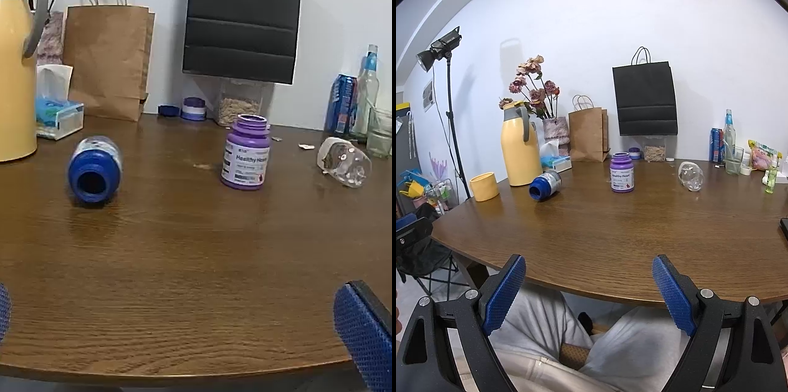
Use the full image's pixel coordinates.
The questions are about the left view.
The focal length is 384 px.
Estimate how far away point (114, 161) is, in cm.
42.6
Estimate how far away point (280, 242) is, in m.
0.404
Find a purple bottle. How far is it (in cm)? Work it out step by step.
Pixel: (246, 151)
Edge pixels: (241, 189), (252, 114)
Size in the image = sqrt((252 - 241)^2 + (189 - 114)^2) = 76 px
Physical size: about 10.4 cm
Distance = focal length * physical size / size in the image = 384 * 10.4 / 76 = 52.5 cm
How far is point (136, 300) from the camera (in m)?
0.293
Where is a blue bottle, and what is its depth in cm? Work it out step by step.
Pixel: (96, 170)
Edge pixels: (67, 171), (121, 171)
Size in the image = 121 - 67 = 54 px
Physical size: about 6.2 cm
Distance = focal length * physical size / size in the image = 384 * 6.2 / 54 = 44.1 cm
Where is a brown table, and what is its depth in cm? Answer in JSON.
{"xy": [174, 273], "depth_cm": 33.3}
